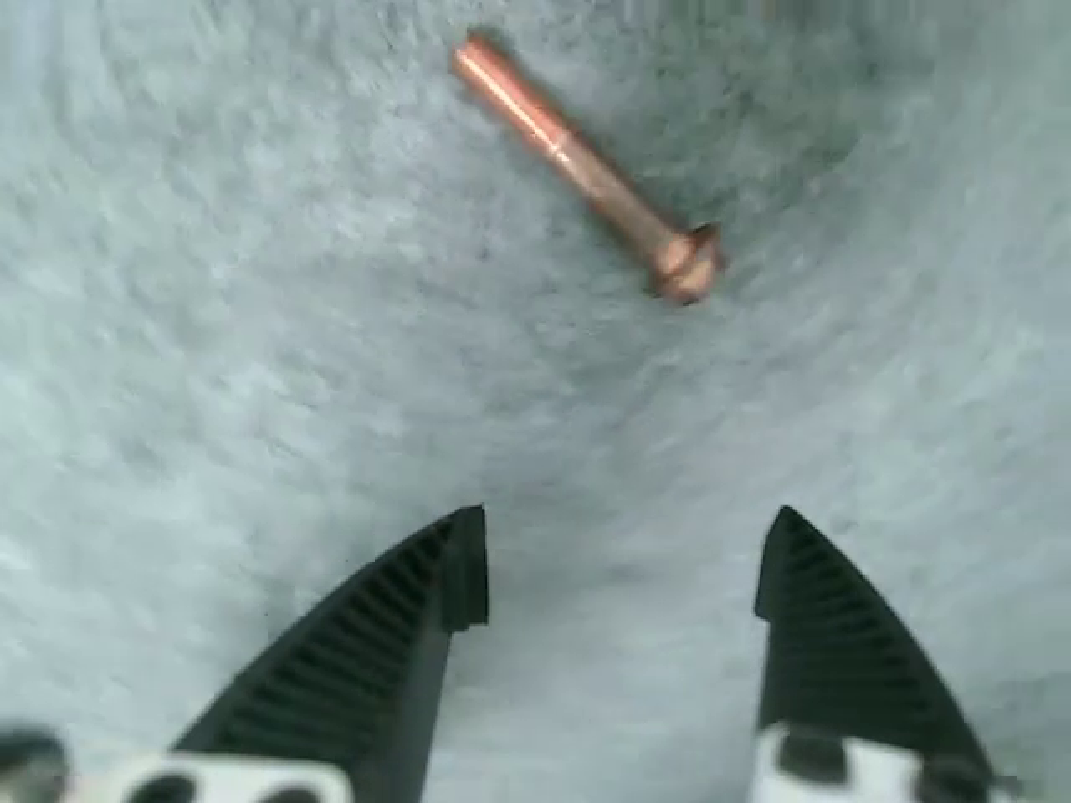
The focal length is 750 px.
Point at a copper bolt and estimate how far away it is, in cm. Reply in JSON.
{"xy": [584, 169], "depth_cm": 17.0}
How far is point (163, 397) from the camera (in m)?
0.19
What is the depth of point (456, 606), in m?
0.12
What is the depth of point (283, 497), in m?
0.20
